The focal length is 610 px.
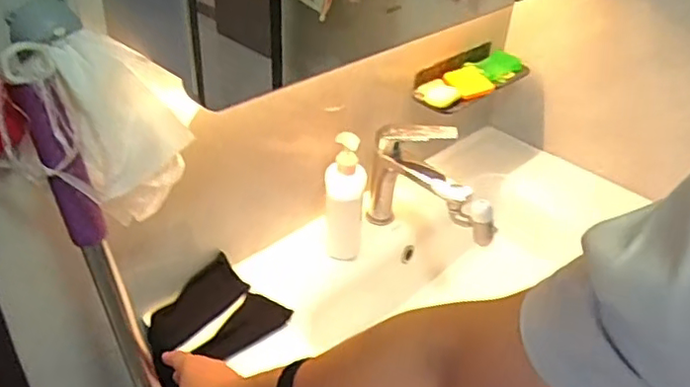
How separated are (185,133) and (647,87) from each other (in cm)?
80.0

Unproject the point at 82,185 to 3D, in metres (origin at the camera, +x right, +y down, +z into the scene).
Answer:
(-0.226, -0.007, 0.529)

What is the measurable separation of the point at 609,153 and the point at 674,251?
99.4 centimetres

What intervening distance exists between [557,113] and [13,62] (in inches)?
37.45

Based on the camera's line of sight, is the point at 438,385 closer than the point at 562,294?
No

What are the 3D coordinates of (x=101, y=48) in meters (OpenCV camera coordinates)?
(-0.219, -0.130, 0.551)

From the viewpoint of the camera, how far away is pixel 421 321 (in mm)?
424

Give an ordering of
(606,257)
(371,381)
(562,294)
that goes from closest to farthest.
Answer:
(606,257) → (562,294) → (371,381)

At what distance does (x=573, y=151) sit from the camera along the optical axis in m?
1.17

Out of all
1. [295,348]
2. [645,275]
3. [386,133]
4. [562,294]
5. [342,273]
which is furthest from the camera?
[342,273]

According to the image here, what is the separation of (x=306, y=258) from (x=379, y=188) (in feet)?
0.53

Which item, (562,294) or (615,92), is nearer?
(562,294)

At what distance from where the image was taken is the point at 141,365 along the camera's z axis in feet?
2.14

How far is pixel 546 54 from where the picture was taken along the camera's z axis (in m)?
1.09

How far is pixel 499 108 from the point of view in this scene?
1205 mm

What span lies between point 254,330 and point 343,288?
0.805 ft

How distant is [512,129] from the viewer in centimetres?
124.3

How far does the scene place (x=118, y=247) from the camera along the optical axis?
28.87 inches

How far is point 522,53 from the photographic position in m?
1.11

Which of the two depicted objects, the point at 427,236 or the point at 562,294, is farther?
the point at 427,236

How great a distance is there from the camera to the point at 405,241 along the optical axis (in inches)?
40.42

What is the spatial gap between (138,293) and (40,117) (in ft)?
1.08

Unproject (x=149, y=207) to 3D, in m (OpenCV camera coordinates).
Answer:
(-0.198, 0.015, 0.624)
